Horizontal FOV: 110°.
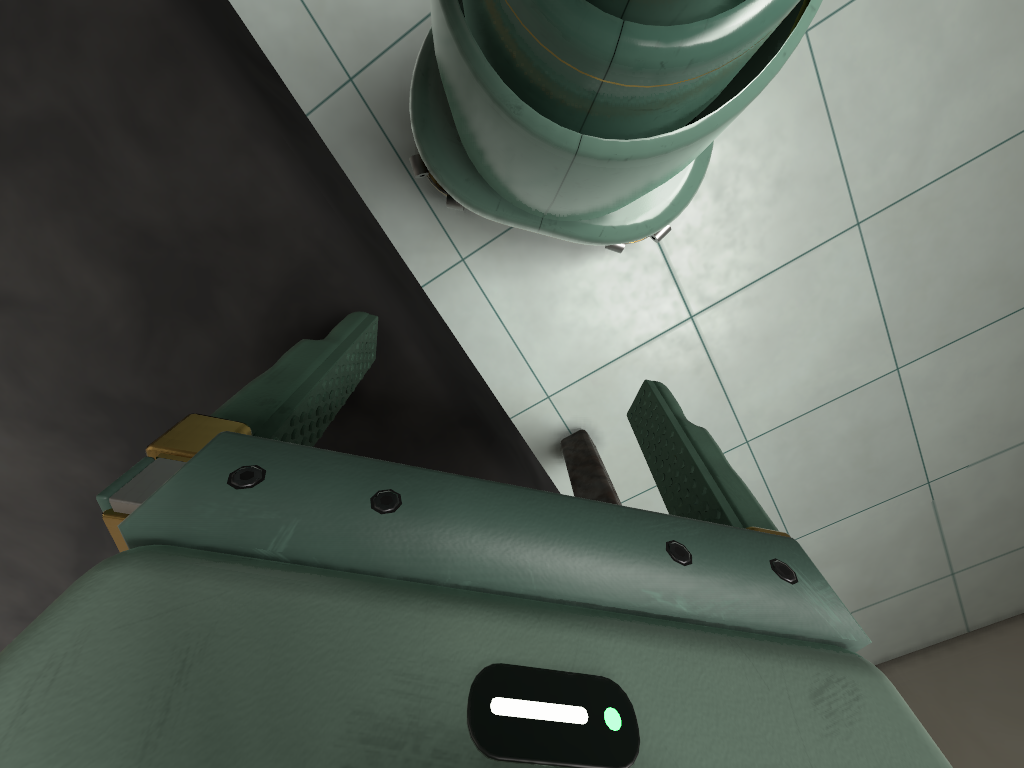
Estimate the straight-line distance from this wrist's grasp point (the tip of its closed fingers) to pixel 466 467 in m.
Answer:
0.05

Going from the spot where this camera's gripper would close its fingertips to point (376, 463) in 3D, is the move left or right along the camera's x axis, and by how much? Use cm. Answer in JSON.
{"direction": "left", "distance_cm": 2.3}

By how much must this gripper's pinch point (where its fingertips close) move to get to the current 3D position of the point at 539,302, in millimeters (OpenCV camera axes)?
(66, -189, 720)

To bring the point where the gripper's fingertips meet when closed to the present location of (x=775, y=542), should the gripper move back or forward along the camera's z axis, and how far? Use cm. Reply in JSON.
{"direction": "back", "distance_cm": 8.1}

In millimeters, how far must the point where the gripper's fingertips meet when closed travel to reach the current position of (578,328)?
769

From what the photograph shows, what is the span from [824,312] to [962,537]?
917 mm

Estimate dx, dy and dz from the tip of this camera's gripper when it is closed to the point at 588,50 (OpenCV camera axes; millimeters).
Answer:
(49, -206, 79)

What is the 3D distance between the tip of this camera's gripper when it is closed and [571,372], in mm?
793

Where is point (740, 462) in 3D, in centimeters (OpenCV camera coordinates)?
(64.1, 22.0, 101.9)

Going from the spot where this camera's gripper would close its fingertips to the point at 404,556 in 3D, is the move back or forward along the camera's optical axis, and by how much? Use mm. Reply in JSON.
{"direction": "back", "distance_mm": 102}

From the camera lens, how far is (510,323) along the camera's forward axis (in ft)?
2.92

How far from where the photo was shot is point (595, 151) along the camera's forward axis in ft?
1.01

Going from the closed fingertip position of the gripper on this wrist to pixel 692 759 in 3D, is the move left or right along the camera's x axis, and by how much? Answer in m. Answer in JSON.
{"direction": "right", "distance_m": 0.020}

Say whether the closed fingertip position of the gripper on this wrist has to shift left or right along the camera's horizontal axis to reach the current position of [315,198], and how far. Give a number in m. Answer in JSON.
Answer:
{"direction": "left", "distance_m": 0.073}

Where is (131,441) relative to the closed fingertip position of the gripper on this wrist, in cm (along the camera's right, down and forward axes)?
(-17.3, 3.2, 1.2)

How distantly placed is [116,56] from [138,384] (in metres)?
0.12

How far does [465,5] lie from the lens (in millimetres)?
310

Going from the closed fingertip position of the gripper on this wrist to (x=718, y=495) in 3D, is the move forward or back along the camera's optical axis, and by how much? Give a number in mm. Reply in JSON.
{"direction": "back", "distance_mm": 52}

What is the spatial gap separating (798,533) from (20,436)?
150.0 cm

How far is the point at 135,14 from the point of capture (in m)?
0.12
